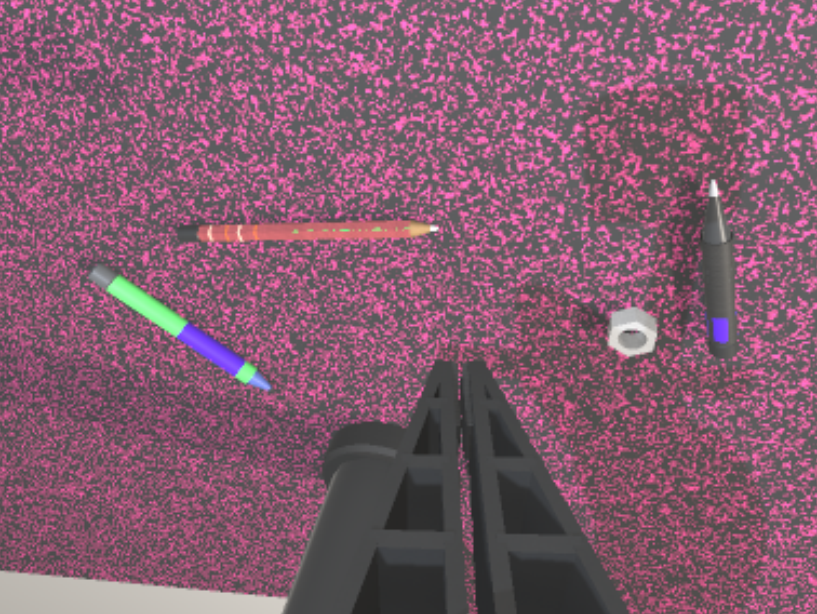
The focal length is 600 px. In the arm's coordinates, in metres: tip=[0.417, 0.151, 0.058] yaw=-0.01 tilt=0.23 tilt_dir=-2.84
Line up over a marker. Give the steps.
Marker: pixel (718, 279)
Spot straight below the gripper: (509, 165)
Gap right in the picture ≈ 0.087 m
Gap up in the picture ≈ -0.034 m
Picture right, in the arm's axes = (cos(yaw), sin(yaw)) = (cos(-0.01), sin(-0.01)) = (1.000, -0.010)
Picture up, in the arm's axes = (-sin(yaw), cos(yaw)) = (0.010, 1.000)
Move = gap right * picture right + gap up * picture up = 0.087 * (1.000, -0.010) + (-0.034) * (0.010, 1.000) = (0.087, -0.035) m
New position = tip + move = (0.417, 0.151) + (0.087, -0.035) = (0.504, 0.116) m
Distance to move = sqrt(0.087^2 + (-0.035)^2) = 0.094 m
Already lined up (within 0.02 m)? 0.094 >= 0.02, so no
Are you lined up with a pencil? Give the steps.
Pencil: pixel (303, 230)
Spot straight below the gripper: (509, 165)
Gap right in the picture ≈ -0.093 m
Gap up in the picture ≈ -0.044 m
Picture right, in the arm's axes = (cos(yaw), sin(yaw)) = (cos(-0.01), sin(-0.01)) = (1.000, -0.010)
Picture up, in the arm's axes = (-sin(yaw), cos(yaw)) = (0.010, 1.000)
Move = gap right * picture right + gap up * picture up = -0.093 * (1.000, -0.010) + (-0.044) * (0.010, 1.000) = (-0.093, -0.043) m
New position = tip + move = (0.417, 0.151) + (-0.093, -0.043) = (0.324, 0.108) m
Distance to move = sqrt((-0.093)^2 + (-0.043)^2) = 0.102 m
Lined up (within 0.02 m)? 0.102 >= 0.02, so no
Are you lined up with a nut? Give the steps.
Nut: pixel (632, 340)
Spot straight below the gripper: (509, 165)
Gap right in the picture ≈ 0.065 m
Gap up in the picture ≈ -0.081 m
Picture right, in the arm's axes = (cos(yaw), sin(yaw)) = (cos(-0.01), sin(-0.01)) = (1.000, -0.010)
Picture up, in the arm's axes = (-sin(yaw), cos(yaw)) = (0.010, 1.000)
Move = gap right * picture right + gap up * picture up = 0.065 * (1.000, -0.010) + (-0.081) * (0.010, 1.000) = (0.064, -0.082) m
New position = tip + move = (0.417, 0.151) + (0.064, -0.082) = (0.481, 0.069) m
Distance to move = sqrt(0.064^2 + (-0.082)^2) = 0.104 m
Lined up (within 0.02 m)? 0.104 >= 0.02, so no
